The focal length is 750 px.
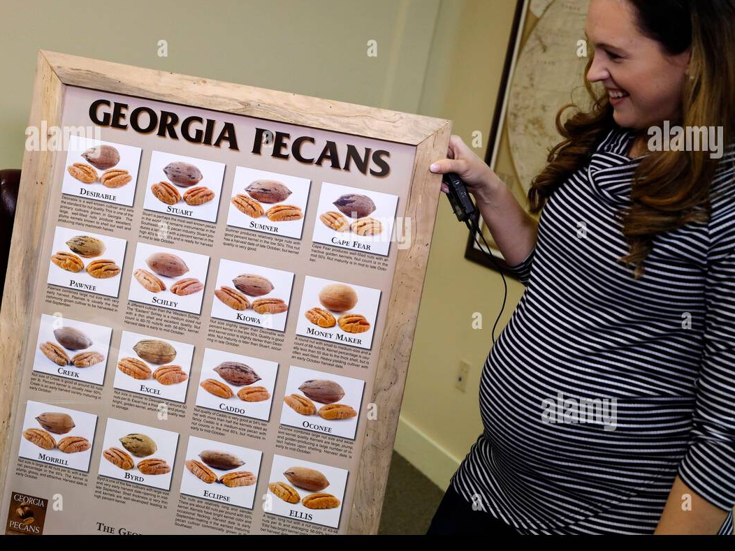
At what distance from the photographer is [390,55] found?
3246 mm

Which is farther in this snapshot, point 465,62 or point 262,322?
point 465,62

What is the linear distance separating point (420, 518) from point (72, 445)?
1.86 m

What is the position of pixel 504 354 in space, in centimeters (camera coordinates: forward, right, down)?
(121, 22, 13)

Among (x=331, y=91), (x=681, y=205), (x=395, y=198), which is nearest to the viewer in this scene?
(x=681, y=205)

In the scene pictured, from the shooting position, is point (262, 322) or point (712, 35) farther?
point (262, 322)

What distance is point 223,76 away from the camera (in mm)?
2927

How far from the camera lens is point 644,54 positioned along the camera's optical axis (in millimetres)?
1068

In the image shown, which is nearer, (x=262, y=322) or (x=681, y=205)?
(x=681, y=205)

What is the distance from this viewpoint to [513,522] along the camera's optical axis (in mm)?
1207

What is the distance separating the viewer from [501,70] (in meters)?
3.12

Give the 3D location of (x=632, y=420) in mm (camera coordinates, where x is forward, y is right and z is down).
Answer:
(1093, 386, 210)

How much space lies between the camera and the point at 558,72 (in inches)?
111

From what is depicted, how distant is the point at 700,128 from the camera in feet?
3.32

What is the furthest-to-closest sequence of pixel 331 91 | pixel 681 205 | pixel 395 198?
pixel 331 91, pixel 395 198, pixel 681 205

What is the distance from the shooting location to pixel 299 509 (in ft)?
4.28

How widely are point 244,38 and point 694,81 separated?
7.21 feet

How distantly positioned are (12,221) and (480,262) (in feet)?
6.49

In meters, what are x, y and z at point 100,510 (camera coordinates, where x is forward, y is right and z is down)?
(1.32, -0.47, 0.41)

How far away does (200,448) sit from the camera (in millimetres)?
1312

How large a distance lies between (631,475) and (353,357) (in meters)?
0.48

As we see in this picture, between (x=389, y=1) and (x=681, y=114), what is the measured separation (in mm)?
2296
